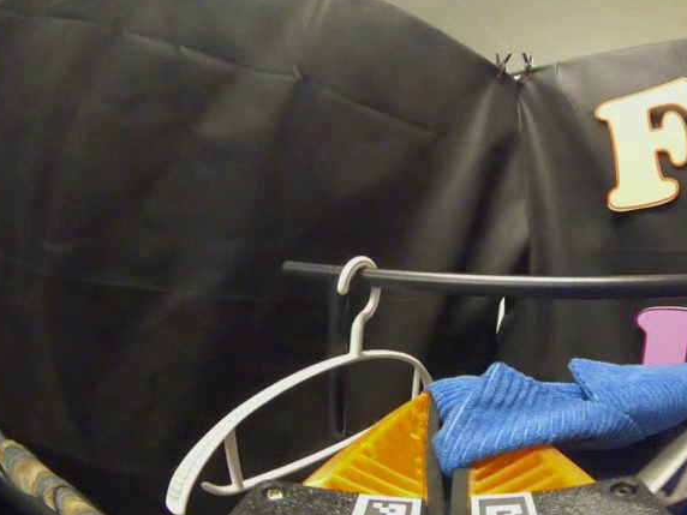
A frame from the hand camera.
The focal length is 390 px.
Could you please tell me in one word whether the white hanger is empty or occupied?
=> Empty
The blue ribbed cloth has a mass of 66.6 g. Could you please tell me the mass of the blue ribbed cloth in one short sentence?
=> The blue ribbed cloth has a mass of 66.6 g.
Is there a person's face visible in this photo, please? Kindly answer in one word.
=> No
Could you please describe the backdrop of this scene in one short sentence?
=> The scene is set in front of a black sheet-like backdrop, with a pale surface visible above it.
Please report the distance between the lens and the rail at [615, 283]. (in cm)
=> 21.9
